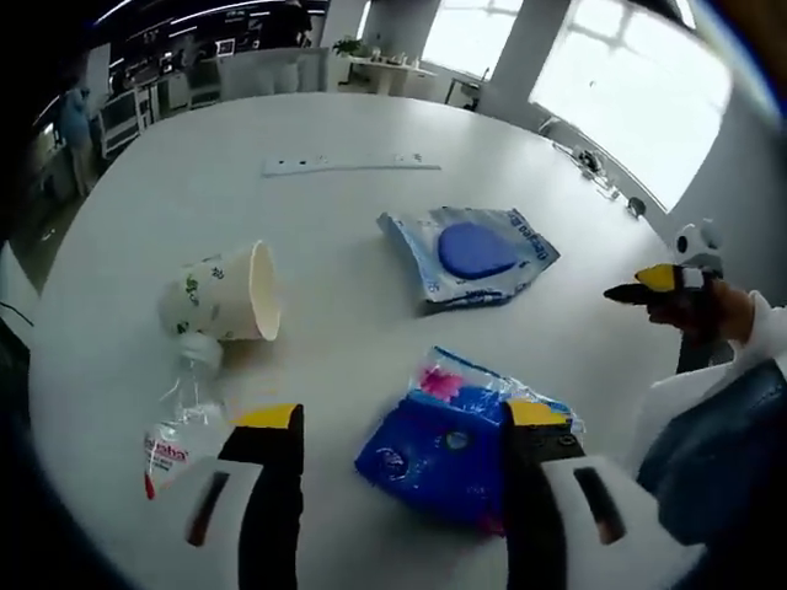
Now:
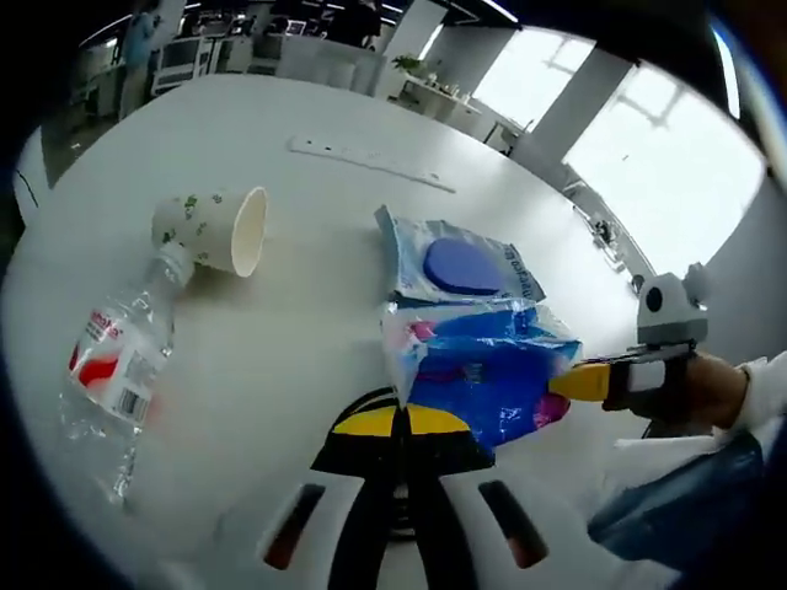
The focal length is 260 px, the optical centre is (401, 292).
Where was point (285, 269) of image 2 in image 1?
[310, 311]
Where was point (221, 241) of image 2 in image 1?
[242, 319]
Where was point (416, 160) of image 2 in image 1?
[390, 145]
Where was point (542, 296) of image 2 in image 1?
[557, 255]
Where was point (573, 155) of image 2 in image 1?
[538, 93]
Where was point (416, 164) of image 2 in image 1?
[392, 149]
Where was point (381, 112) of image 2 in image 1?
[339, 105]
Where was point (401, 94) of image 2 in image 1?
[349, 76]
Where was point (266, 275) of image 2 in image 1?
[291, 324]
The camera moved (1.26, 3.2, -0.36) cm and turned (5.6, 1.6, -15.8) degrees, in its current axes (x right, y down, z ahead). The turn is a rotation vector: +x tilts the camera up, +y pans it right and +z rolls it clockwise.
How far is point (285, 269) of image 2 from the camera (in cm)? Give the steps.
In image 1: (310, 311)
Lens distortion: too large to triangulate
Depth ≈ 20.0 cm
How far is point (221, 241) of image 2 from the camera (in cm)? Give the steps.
In image 1: (242, 319)
Lens distortion: too large to triangulate
Depth ≈ 12.8 cm
